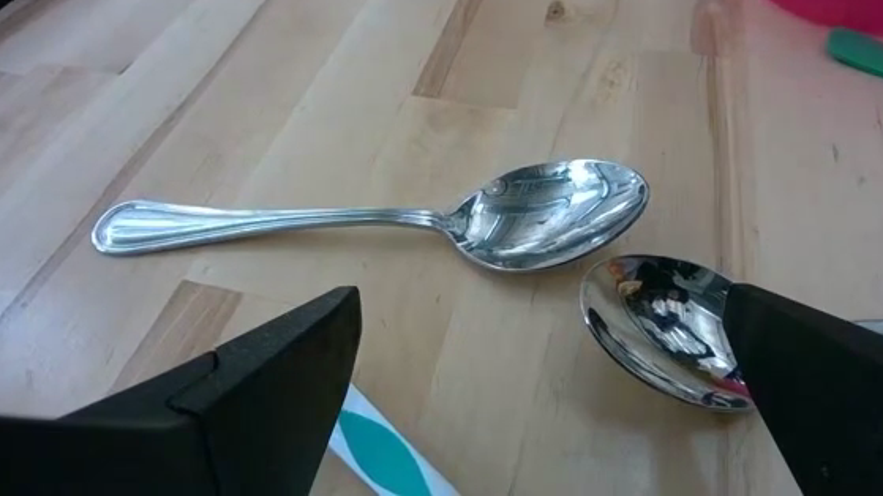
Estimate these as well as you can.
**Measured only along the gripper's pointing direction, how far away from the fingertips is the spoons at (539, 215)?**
I'd say 1.9 inches.

